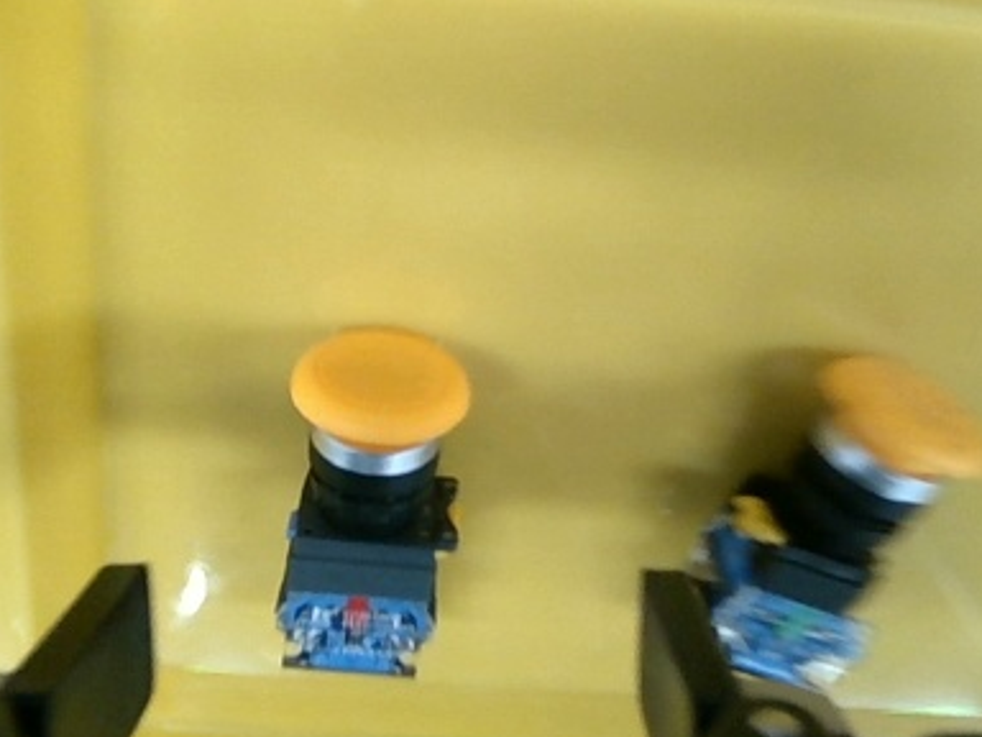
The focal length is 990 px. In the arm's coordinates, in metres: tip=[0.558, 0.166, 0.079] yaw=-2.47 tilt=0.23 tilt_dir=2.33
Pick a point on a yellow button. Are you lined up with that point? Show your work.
Yellow button: pixel (382, 390)
Going straight down, the gripper lands at: (413, 448)
Offset right in the picture ≈ -0.007 m
Offset up in the picture ≈ 0.008 m
Picture right, in the arm's axes = (cos(yaw), sin(yaw)) = (cos(-2.47), sin(-2.47)) = (-0.783, -0.622)
Picture up, in the arm's axes = (-sin(yaw), cos(yaw)) = (0.622, -0.783)
Move = offset right × picture right + offset up × picture up = -0.007 × (-0.783, -0.622) + 0.008 × (0.622, -0.783) = (0.010, -0.002) m
Target = tip + move = (0.558, 0.166) + (0.010, -0.002) = (0.568, 0.164) m
Distance to move = √(0.010² + (-0.002)²) = 0.010 m
Lined up (within 0.02 m)? 0.010 < 0.02, so yes
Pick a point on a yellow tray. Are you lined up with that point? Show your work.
Yellow tray: pixel (645, 121)
Going straight down, the gripper lands at: (413, 448)
Offset right in the picture ≈ 0.053 m
Offset up in the picture ≈ 0.063 m
Picture right, in the arm's axes = (cos(yaw), sin(yaw)) = (cos(-2.47), sin(-2.47)) = (-0.783, -0.622)
Picture up, in the arm's axes = (-sin(yaw), cos(yaw)) = (0.622, -0.783)
Move = offset right × picture right + offset up × picture up = 0.053 × (-0.783, -0.622) + 0.063 × (0.622, -0.783) = (-0.002, -0.082) m
Target = tip + move = (0.558, 0.166) + (-0.002, -0.082) = (0.556, 0.084) m
Distance to move = √((-0.002)² + (-0.082)²) = 0.082 m
Lined up (within 0.02 m)? 0.082 ≥ 0.02, so no
